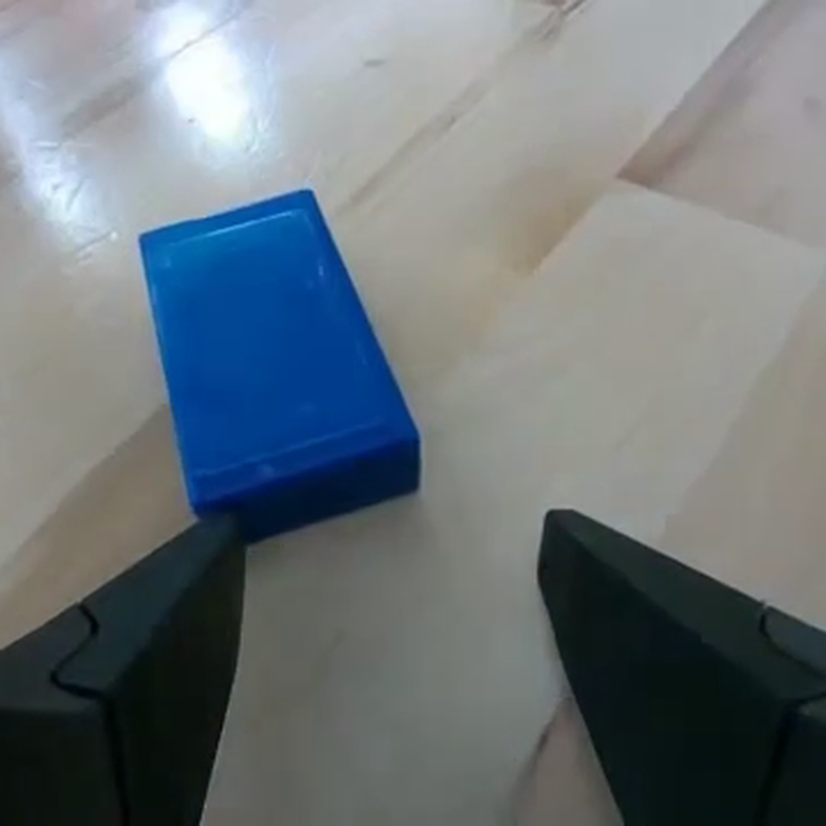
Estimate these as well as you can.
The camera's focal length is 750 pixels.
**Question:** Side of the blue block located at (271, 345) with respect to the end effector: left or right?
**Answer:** left

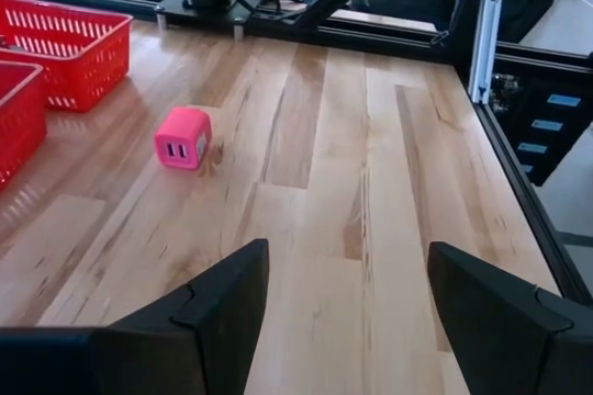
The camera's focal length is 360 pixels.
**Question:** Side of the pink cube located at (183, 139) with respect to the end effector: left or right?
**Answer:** left

